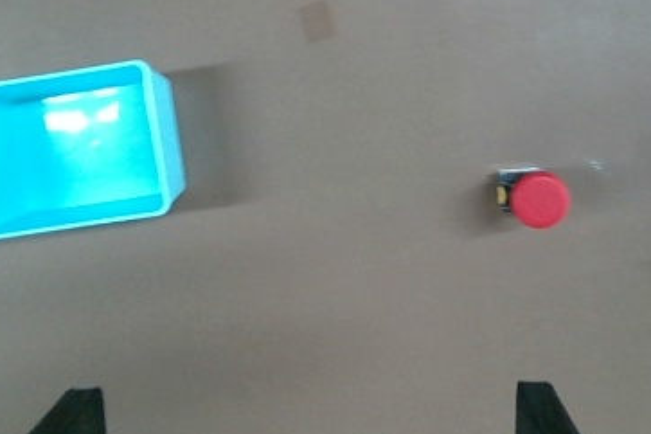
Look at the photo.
Operator: The red button: how wide?
Robot: Approximately 4.0 cm
Operator: Could you estimate how far the red button is from the camera?
Robot: Approximately 47.4 cm
